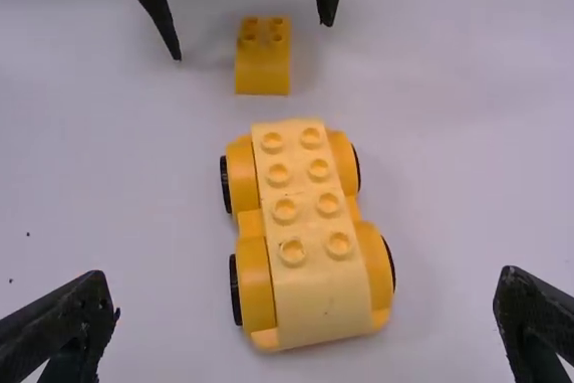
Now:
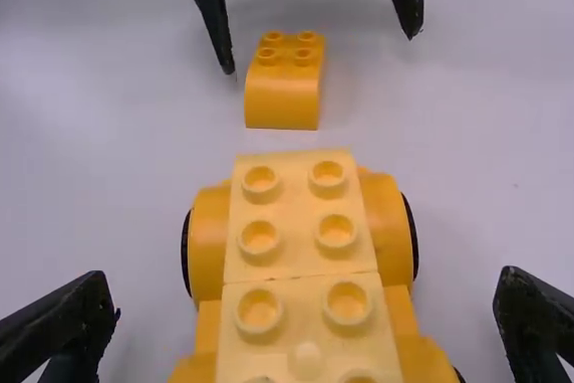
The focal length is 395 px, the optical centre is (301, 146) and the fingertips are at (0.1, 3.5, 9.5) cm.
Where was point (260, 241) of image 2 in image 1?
[278, 175]
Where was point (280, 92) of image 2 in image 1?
[261, 68]
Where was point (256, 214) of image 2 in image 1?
[274, 160]
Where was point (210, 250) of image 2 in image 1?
[243, 181]
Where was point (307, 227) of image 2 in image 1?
[303, 166]
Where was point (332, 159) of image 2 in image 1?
[312, 126]
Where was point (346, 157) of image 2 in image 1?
[320, 124]
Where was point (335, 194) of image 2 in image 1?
[316, 147]
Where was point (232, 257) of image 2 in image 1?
[263, 184]
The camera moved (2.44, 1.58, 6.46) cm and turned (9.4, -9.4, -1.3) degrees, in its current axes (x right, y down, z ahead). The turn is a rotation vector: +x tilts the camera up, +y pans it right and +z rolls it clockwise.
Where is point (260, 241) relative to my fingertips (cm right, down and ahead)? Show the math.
In image 1: (278, 175)
Lens distortion: small
With the camera's turn undone = (278, 175) rotated by (-9.4, 9.4, 1.3) degrees = (342, 242)
Disparity in x = 342 − 260 = 82 px
Pixels from centre = 342 − 301 = 41 px
Depth = (focal length × move right − pixels from centre × move ahead) / disparity = (395 × 2.44 − 41 × 6.46) / 82 = (963.8 − 264.86) / 82 = 698.94 / 82 = 8.5 cm
Right of the camera = (x − centre x) × depth / focal length = (260 − 301) × 8.5 / 395 = -0.9 cm
Down from the camera = (y − centre y) × depth / focal length = (241 − 146) × 8.5 / 395 = 2.0 cm
Offset = (right, down, depth) − fingertips = (-0.9, 2.0, 8.5) − (0.1, 3.5, 9.5) = (-1.0, -1.5, -1.0) cm
Is that point where the fingertips would close? maybe
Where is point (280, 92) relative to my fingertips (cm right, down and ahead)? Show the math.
In image 1: (261, 68)
Lens distortion: small
With the camera's turn undone = (261, 68) rotated by (-9.4, 9.4, 1.3) degrees = (327, 134)
Disparity in x = 327 − 280 = 47 px
Pixels from centre = 327 − 301 = 26 px
Depth = (focal length × move right − pixels from centre × move ahead) / disparity = (395 × 2.44 − 26 × 6.46) / 47 = (963.8 − 167.96) / 47 = 795.84 / 47 = 16.9 cm
Right of the camera = (x − centre x) × depth / focal length = (280 − 301) × 16.9 / 395 = -0.9 cm
Down from the camera = (y − centre y) × depth / focal length = (92 − 146) × 16.9 / 395 = -2.3 cm
Offset = (right, down, depth) − fingertips = (-0.9, -2.3, 16.9) − (0.1, 3.5, 9.5) = (-1.0, -5.8, 7.4) cm
Is that point where the fingertips would close? no
